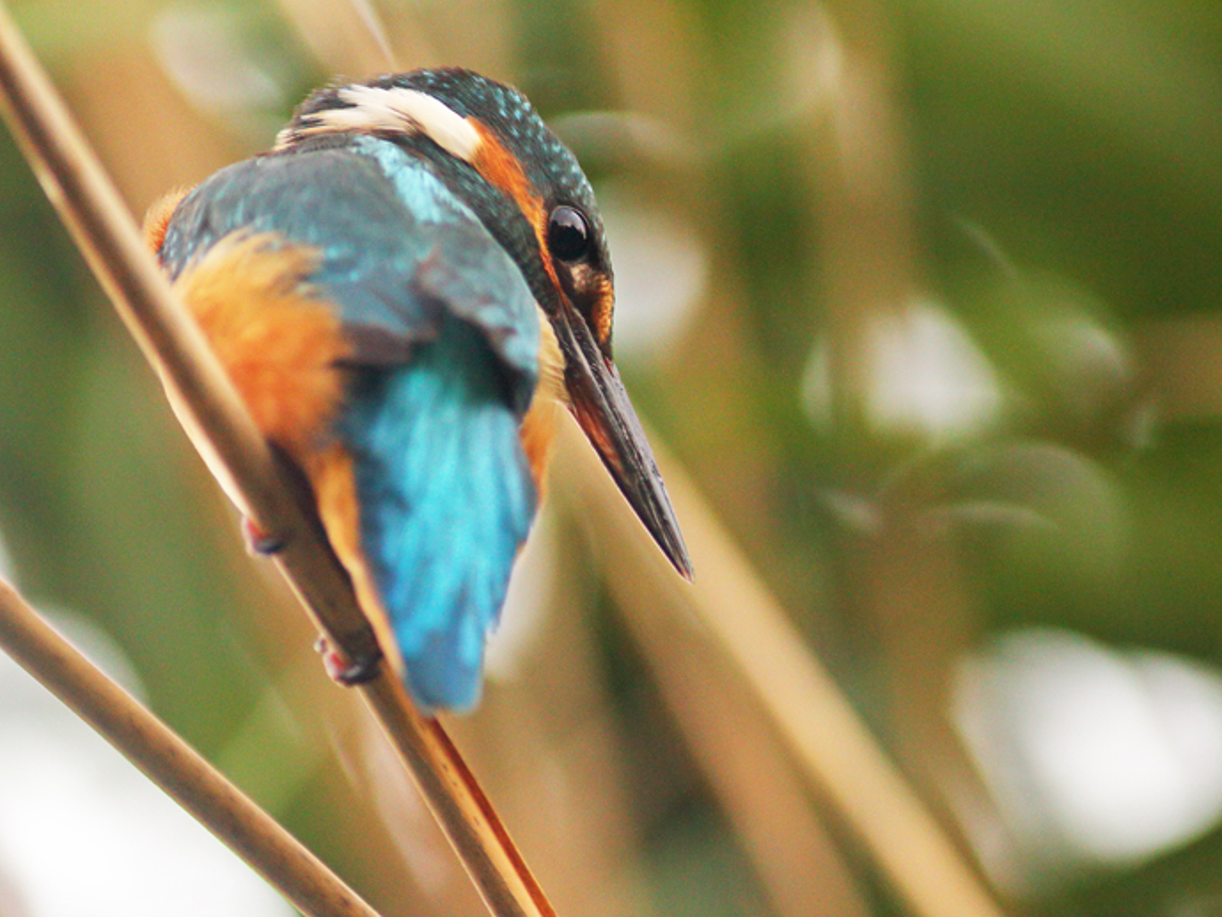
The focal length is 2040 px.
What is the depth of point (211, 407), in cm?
21.3
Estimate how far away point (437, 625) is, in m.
0.231
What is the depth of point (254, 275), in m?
0.259
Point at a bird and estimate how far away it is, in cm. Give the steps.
Position in the image: (417, 339)
Edges: (348, 84), (476, 701)
Size in pixels = sqrt((476 - 348)^2 + (701 - 84)^2) = 630 px
True size: about 8.0 cm
Distance = focal length * true size / size in pixels = 2040 * 8.0 / 630 = 25.9 cm
